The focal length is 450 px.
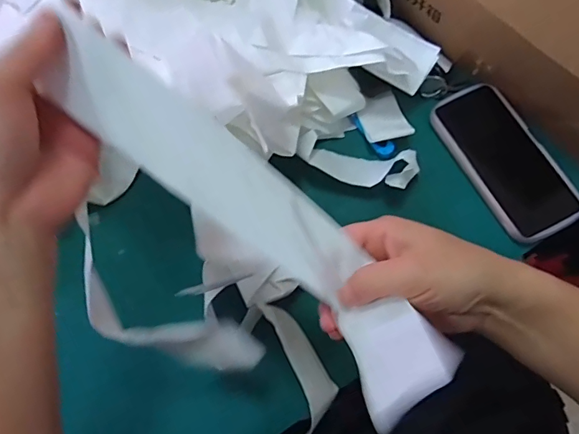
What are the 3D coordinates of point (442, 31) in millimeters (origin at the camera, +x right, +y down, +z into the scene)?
(167, -202, 505)

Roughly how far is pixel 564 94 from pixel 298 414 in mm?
381

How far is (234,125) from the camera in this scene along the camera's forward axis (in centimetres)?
39.8

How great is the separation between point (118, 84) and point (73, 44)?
0.095ft

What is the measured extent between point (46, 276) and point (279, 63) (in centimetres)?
29.9

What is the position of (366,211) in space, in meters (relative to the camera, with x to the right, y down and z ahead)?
(0.080, -0.006, 0.479)

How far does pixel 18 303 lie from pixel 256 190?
132 millimetres

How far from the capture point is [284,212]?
0.261 meters

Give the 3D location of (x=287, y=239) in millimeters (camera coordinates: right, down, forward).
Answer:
(-1, 13, 262)

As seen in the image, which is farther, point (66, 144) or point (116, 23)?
point (116, 23)

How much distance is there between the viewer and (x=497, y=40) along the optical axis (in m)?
0.453

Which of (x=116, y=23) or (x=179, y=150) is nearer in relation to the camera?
(x=179, y=150)

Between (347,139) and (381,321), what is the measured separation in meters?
0.273

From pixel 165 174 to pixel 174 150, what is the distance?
1.4cm

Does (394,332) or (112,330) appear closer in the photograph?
(394,332)

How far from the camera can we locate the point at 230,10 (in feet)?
1.465

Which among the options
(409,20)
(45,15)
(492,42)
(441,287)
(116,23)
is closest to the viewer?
(45,15)

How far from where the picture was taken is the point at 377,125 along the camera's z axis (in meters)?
0.483

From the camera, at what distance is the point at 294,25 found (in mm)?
455

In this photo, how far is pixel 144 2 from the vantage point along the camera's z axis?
0.416m

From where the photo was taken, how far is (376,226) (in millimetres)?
289

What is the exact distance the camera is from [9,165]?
0.202 m

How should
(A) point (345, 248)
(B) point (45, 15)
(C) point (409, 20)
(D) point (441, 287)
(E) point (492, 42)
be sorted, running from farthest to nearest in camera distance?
(C) point (409, 20), (E) point (492, 42), (A) point (345, 248), (D) point (441, 287), (B) point (45, 15)
